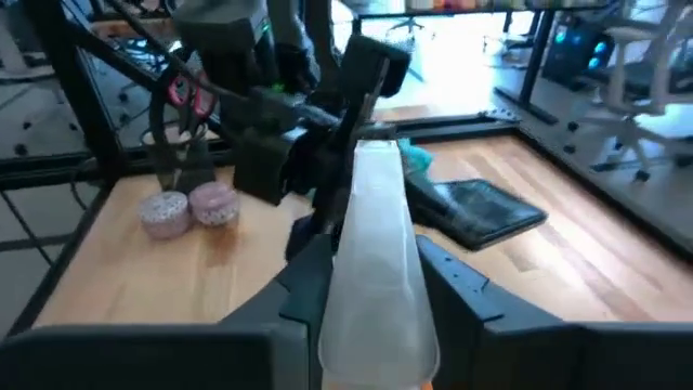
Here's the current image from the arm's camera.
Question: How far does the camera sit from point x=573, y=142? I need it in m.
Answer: 2.251 m

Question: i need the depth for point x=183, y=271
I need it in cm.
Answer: 40.9 cm

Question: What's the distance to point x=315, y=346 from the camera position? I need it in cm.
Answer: 7.0 cm

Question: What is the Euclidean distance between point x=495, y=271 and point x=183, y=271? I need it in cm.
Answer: 36.1 cm

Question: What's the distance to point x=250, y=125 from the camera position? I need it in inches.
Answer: 8.4 in

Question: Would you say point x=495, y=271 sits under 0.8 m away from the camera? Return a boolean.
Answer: true

